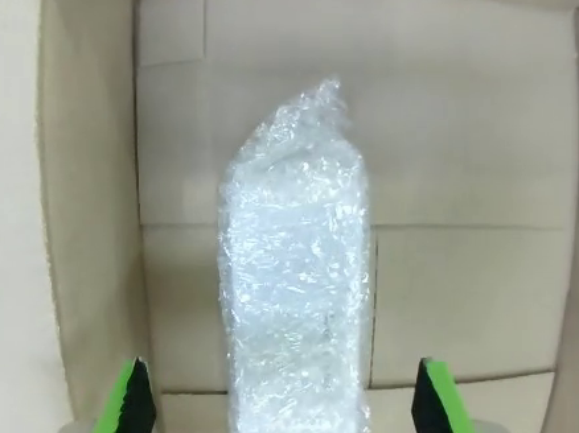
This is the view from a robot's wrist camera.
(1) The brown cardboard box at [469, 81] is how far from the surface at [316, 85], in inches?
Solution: About 3.2 inches.
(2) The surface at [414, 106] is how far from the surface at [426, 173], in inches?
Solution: About 1.4 inches.
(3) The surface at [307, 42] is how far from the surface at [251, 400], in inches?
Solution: About 6.6 inches.
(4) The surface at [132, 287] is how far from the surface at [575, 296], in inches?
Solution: About 9.8 inches.
